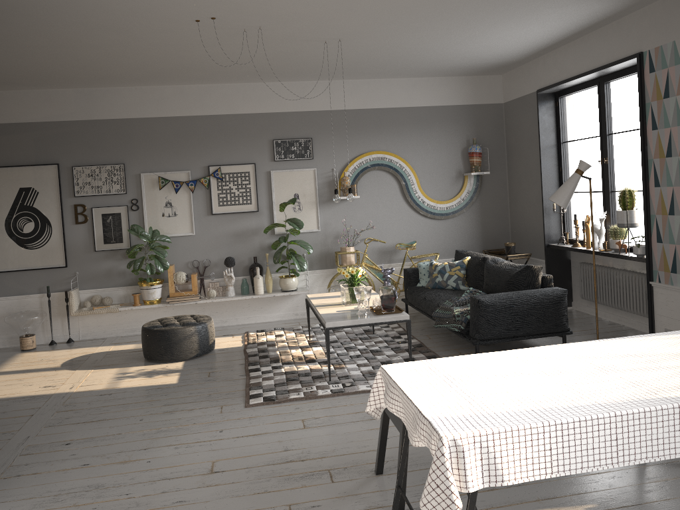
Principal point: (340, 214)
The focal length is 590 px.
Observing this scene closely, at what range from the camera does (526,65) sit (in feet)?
23.6

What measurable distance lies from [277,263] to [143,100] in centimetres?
258

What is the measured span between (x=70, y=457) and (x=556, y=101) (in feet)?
19.9

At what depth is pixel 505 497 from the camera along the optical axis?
9.57ft

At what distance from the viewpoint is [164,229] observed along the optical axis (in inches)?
282

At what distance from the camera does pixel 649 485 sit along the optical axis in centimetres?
294

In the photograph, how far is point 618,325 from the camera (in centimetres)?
613

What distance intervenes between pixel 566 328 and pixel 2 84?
6.38 m

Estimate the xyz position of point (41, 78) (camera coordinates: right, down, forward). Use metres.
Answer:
(-3.21, -1.47, 6.32)

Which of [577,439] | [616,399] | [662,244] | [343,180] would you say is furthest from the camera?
[343,180]

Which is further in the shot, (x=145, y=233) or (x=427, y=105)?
(x=427, y=105)

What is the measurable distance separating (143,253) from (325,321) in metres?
3.00

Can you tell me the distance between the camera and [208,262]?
729cm

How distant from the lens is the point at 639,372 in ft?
7.53

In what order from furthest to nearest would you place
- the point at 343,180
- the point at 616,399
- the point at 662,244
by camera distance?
the point at 343,180 → the point at 662,244 → the point at 616,399

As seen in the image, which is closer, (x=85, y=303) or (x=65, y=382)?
(x=65, y=382)

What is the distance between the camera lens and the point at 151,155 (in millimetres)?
7143

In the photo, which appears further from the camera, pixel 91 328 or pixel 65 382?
pixel 91 328

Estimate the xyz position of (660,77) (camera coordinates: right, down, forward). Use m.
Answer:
(2.71, -1.16, 4.97)

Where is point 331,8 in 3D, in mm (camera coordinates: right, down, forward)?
(-70, -1608, 4573)

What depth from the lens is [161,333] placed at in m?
5.75

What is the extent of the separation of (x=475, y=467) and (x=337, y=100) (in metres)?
6.11

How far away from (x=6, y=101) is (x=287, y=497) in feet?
19.5
